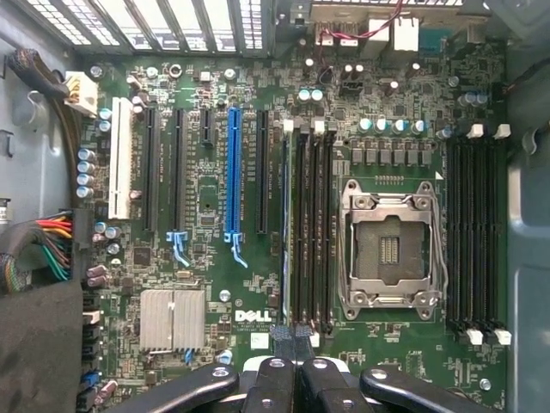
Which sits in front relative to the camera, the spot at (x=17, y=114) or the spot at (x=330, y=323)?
The spot at (x=17, y=114)

